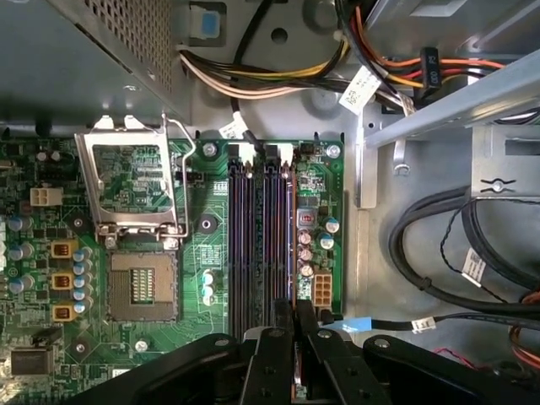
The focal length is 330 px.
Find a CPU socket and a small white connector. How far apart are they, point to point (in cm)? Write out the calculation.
CPU socket: pixel (139, 283), depth ≈ 19.4 cm
Small white connector: pixel (322, 289), depth ≈ 18.8 cm
Difference in the image plane ≈ 10.6 cm
Depth difference = 19.4 − 18.8 = 0.6 cm
Total distance = √(difference in the image plane² + depth difference²) = √(10.6² + 0.6²) = 10.6 cm
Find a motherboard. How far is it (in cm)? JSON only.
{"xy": [127, 254], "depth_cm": 19.2}
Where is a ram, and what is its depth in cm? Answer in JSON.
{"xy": [293, 254], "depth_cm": 18.4}
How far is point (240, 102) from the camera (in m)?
0.200
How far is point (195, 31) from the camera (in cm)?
19.8
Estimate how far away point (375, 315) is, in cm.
21.5
